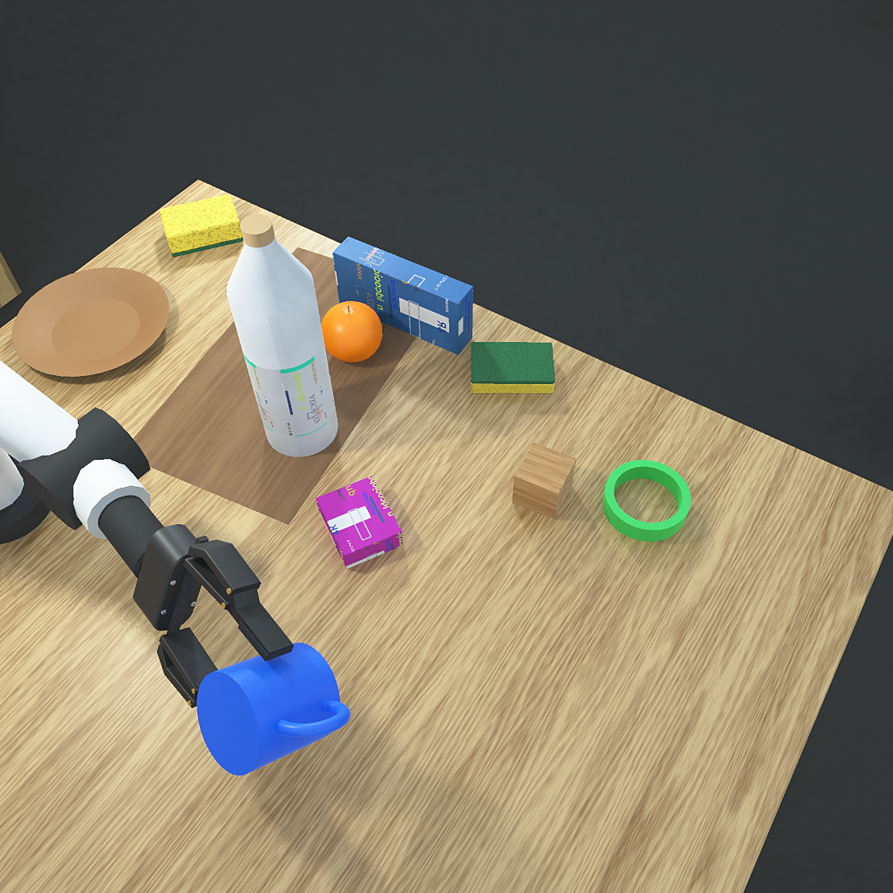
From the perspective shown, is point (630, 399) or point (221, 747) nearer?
point (221, 747)

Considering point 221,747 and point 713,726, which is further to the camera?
point 713,726

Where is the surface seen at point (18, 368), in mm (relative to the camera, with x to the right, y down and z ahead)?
(-556, -101, 1154)

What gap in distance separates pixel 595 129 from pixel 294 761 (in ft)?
7.541

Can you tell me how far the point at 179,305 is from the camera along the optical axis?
122.1 cm

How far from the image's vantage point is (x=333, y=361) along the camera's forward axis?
1.155 m

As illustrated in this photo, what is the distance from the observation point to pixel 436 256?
2.340 metres

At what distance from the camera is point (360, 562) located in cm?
97.1

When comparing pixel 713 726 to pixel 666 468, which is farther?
pixel 666 468

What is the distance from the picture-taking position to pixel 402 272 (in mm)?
1120

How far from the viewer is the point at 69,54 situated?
2972mm

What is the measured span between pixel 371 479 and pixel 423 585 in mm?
137

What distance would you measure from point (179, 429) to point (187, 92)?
211.6cm

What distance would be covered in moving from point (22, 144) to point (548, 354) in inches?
87.59

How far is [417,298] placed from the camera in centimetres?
112.0

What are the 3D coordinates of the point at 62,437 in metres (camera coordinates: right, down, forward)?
(-0.355, -0.009, 0.822)

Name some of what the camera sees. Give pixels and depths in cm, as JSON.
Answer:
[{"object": "box", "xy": [360, 521], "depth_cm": 97.2}]

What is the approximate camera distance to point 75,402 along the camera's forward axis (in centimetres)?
111.8
